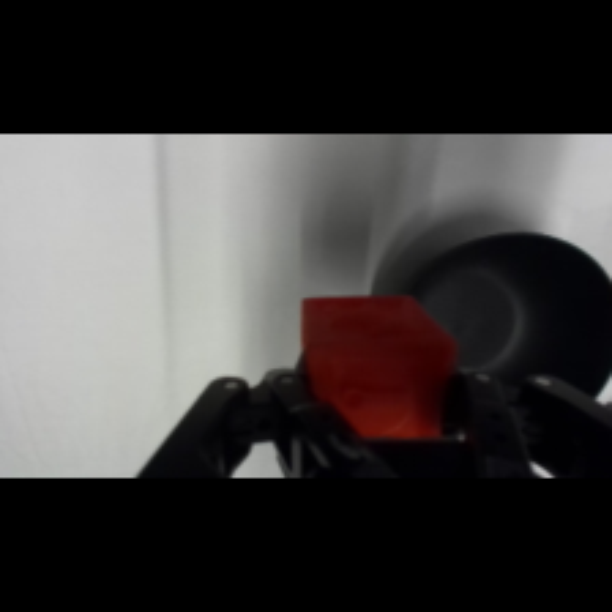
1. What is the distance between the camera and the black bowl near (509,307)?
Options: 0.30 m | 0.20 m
0.30 m
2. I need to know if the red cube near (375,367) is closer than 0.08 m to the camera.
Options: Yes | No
No
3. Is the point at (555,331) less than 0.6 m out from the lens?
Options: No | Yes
Yes
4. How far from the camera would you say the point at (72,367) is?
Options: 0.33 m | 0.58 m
0.33 m
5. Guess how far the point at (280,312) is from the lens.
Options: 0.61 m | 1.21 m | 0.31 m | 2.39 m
0.31 m
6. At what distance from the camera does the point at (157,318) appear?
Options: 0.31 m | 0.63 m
0.31 m
